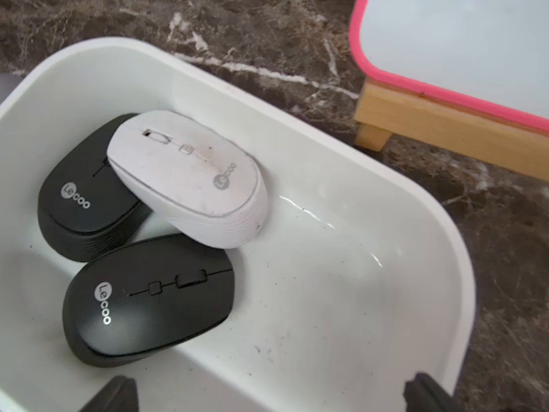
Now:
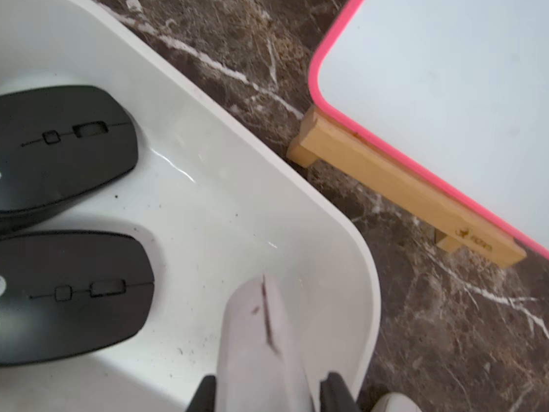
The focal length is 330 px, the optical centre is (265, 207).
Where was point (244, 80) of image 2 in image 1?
[303, 81]
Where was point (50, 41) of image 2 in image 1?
[130, 85]
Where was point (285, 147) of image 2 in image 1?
[353, 135]
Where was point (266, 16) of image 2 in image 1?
[321, 19]
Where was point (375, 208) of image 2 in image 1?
[480, 184]
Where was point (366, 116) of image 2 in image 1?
[428, 71]
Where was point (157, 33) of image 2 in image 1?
[221, 62]
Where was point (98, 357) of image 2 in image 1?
[185, 351]
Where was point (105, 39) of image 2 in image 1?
[162, 68]
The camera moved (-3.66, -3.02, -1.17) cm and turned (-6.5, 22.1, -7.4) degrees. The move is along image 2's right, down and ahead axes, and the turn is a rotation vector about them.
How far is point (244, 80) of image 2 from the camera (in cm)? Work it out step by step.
Same point in image 1: (303, 81)
Lens distortion: small, but non-square pixels can throw off triangulation
Depth ~ 24.8 cm
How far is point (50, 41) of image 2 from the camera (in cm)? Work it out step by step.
Same point in image 1: (130, 85)
Lens distortion: small, but non-square pixels can throw off triangulation
Depth ~ 16.6 cm
